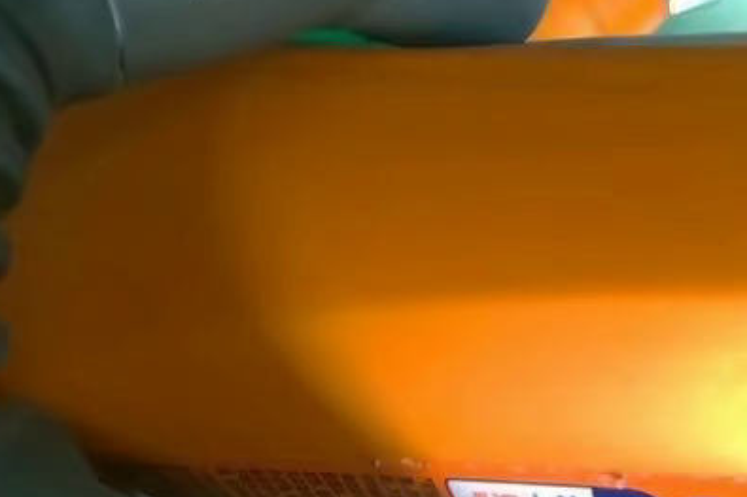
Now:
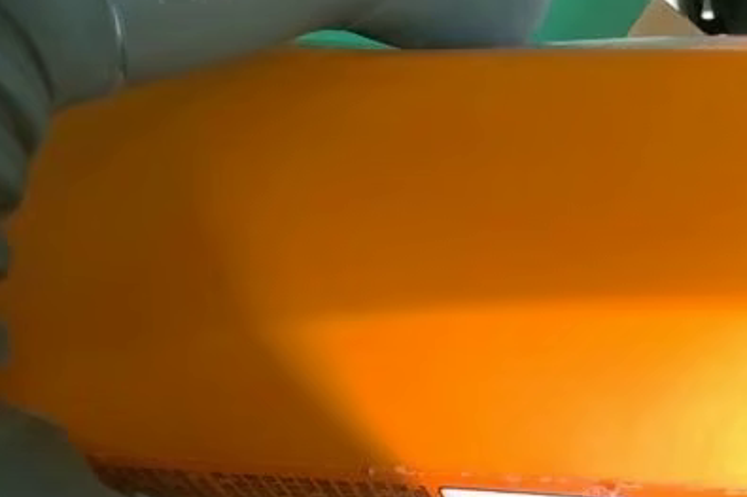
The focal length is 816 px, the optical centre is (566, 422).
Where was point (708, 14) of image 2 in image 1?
out of view
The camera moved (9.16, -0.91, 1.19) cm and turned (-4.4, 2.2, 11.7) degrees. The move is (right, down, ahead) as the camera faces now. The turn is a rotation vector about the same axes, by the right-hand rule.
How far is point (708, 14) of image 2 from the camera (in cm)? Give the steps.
In image 1: out of view, so can't triangulate
Depth by eye ≈ 89.4 cm
